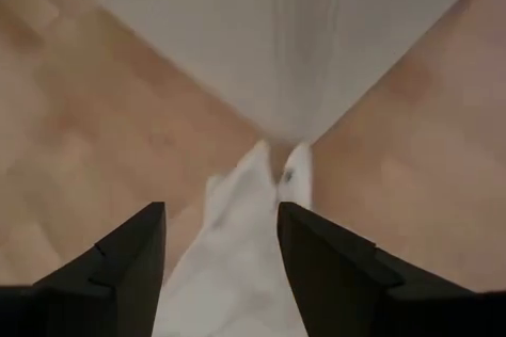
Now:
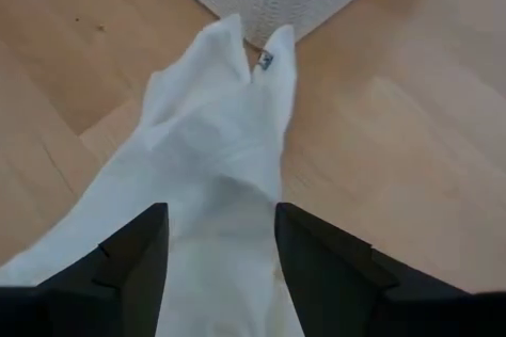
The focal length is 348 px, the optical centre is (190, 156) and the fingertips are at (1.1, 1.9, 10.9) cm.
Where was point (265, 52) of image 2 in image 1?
[286, 170]
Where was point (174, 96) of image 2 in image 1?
[225, 208]
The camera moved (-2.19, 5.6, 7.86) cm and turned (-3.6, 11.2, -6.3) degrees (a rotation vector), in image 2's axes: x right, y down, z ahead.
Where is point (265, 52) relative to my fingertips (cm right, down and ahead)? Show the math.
Same point in image 1: (286, 170)
Lens distortion: small
Corrected for the turn = (286, 170) rotated by (3.6, -11.2, 6.3) degrees = (215, 154)
Parallax in y = 154 - 52 = 102 px
Pixels from centre = 154 - 156 = -2 px
Depth = (focal length · move down - pixels from centre · move ahead) / parallax = (348 · 5.6 - (-2) · 7.86) / 102 = (1948.8 - (-15.72)) / 102 = 1964.52 / 102 = 19.3 cm
Right of the camera = (x - centre x) · depth / focal length = (265 - 190) · 19.3 / 348 = 4.2 cm
Down from the camera = (y - centre y) · depth / focal length = (52 - 156) · 19.3 / 348 = -5.8 cm
Offset = (right, down, depth) - fingertips = (4.2, -5.8, 19.3) - (1.1, 1.9, 10.9) = (3.1, -7.7, 8.4) cm
Would closing now pinch that exact spot? no
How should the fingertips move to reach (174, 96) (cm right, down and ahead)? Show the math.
Same point in image 1: (225, 208)
Lens distortion: small
Corrected for the turn = (225, 208) rotated by (3.6, -11.2, 6.3) degrees = (152, 186)
Parallax in y = 186 - 96 = 90 px
Pixels from centre = 186 - 156 = 30 px
Depth = (focal length · move down - pixels from centre · move ahead) / parallax = (348 · 5.6 - 30 · 7.86) / 90 = (1948.8 - 235.8) / 90 = 1713 / 90 = 19.0 cm
Right of the camera = (x - centre x) · depth / focal length = (174 - 190) · 19.0 / 348 = -0.9 cm
Down from the camera = (y - centre y) · depth / focal length = (96 - 156) · 19.0 / 348 = -3.3 cm
Offset = (right, down, depth) - fingertips = (-0.9, -3.3, 19.0) - (1.1, 1.9, 10.9) = (-2.0, -5.2, 8.1) cm
Would closing now pinch that exact spot? no
